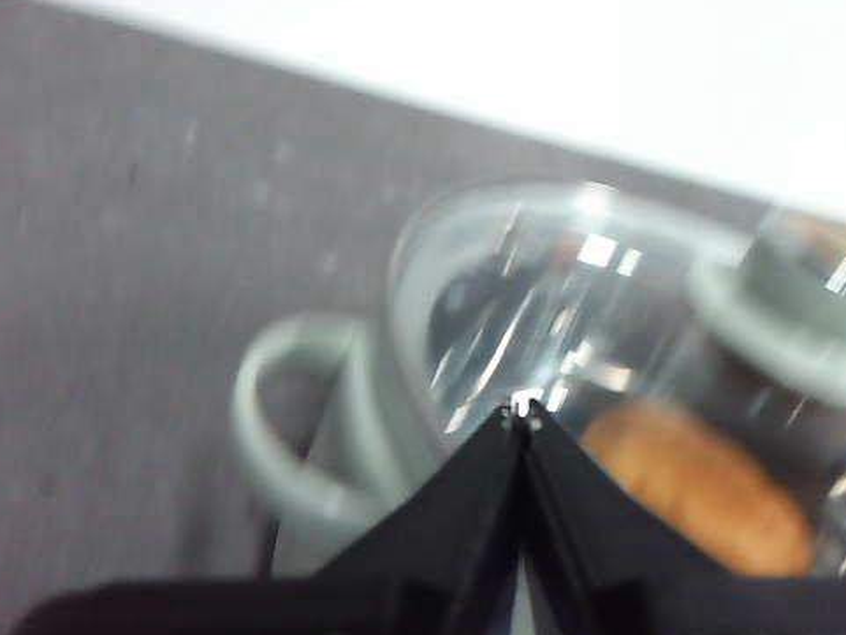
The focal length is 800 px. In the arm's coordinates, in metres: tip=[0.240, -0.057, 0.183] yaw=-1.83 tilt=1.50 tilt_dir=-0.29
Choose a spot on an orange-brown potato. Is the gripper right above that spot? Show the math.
Orange-brown potato: pixel (699, 482)
Spot straight below the gripper: below the image
Offset right in the image ~ 0.104 m
Offset up in the image ~ 0.125 m
Image right, in the arm's axes = (cos(yaw), sin(yaw)) = (cos(-1.83), sin(-1.83)) = (-0.256, -0.967)
Image up, in the arm's axes = (-sin(yaw), cos(yaw)) = (0.967, -0.256)
Move = offset right * image right + offset up * image up = 0.104 * (-0.256, -0.967) + 0.125 * (0.967, -0.256) = (0.094, -0.133) m
New position = tip + move = (0.240, -0.057) + (0.094, -0.133) = (0.334, -0.190) m
Length of the move = sqrt(0.094**2 + (-0.133)**2) = 0.163 m
Lined up (within 0.02 m)? 0.163 >= 0.02, so no
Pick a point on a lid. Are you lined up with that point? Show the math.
Lid: pixel (542, 299)
Spot straight below the gripper: below the image
Offset right in the image ~ 0.034 m
Offset up in the image ~ 0.183 m
Image right, in the arm's axes = (cos(yaw), sin(yaw)) = (cos(-1.83), sin(-1.83)) = (-0.256, -0.967)
Image up, in the arm's axes = (-sin(yaw), cos(yaw)) = (0.967, -0.256)
Move = offset right * image right + offset up * image up = 0.034 * (-0.256, -0.967) + 0.183 * (0.967, -0.256) = (0.168, -0.080) m
New position = tip + move = (0.240, -0.057) + (0.168, -0.080) = (0.408, -0.137) m
Length of the move = sqrt(0.168**2 + (-0.080)**2) = 0.186 m
Lined up (within 0.02 m)? 0.186 >= 0.02, so no
